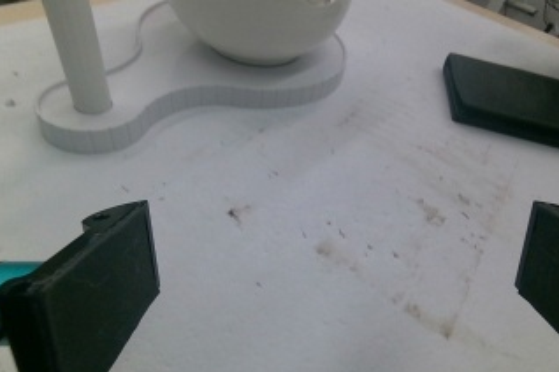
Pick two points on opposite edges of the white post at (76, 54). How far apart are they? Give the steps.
True span ≈ 2.0 cm
Endpoints: (60, 60), (98, 48)
Span in the image = sqrt((98 - 60)^2 + (60 - 48)^2) = 40 px
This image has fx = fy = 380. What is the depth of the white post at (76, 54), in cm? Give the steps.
Distance from the camera = focal length * true span / span in the image = 380 * 2.0 / 40 = 19.0 cm
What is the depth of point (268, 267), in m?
0.18
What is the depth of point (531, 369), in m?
0.17
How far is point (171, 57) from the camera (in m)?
0.27
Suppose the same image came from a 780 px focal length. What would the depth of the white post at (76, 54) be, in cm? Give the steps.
Distance from the camera = focal length * true span / span in the image = 780 * 2.0 / 40 = 39.0 cm
